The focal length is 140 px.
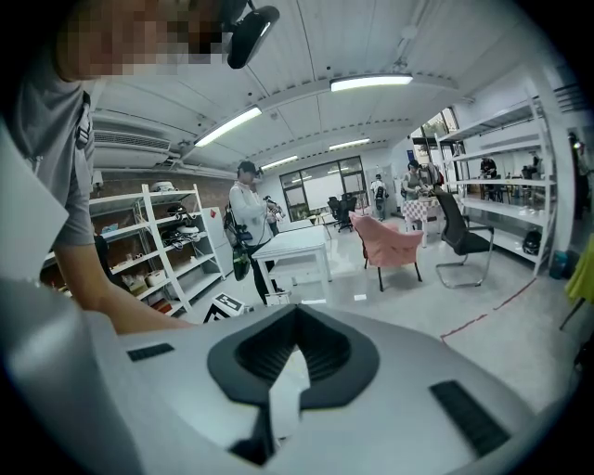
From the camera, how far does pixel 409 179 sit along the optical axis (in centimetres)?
210.6

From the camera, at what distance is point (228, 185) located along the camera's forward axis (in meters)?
3.937

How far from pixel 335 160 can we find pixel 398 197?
251.4cm

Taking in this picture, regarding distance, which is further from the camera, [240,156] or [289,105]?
[240,156]

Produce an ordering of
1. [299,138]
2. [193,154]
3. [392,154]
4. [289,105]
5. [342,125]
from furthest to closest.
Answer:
[392,154] → [299,138] → [342,125] → [193,154] → [289,105]

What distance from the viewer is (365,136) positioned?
3.288 metres

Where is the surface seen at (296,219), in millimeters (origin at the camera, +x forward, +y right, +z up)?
(4446, -36, 502)

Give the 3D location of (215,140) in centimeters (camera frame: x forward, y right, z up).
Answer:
(223.1, -161.2, 186.6)

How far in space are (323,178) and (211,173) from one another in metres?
3.139

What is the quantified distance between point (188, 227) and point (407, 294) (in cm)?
318.7

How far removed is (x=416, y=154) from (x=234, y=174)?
20.571 feet

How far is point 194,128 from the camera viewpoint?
64.80 inches

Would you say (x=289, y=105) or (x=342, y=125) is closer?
(x=289, y=105)

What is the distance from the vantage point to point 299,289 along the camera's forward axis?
5.766 ft

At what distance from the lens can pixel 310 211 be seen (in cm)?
440.6

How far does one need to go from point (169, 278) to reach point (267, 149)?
11.951ft

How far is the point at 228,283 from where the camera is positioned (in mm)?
2346

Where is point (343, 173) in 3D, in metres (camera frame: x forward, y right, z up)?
(4.109, 1.456, 1.932)

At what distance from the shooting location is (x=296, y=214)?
4.406m

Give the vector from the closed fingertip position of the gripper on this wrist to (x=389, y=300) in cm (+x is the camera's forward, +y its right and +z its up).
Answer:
(104.2, 89.3, -57.7)

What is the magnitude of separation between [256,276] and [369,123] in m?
4.208

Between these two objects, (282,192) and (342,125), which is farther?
(282,192)

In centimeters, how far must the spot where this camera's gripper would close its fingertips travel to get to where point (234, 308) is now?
19.2

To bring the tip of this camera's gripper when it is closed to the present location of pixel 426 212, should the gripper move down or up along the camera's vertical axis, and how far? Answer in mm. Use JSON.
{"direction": "up", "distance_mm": 377}

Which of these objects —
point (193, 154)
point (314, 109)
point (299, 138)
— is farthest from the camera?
point (299, 138)

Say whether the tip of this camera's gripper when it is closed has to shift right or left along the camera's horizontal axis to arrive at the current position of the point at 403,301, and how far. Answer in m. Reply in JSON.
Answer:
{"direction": "right", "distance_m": 0.994}

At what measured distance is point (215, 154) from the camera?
2.765 metres
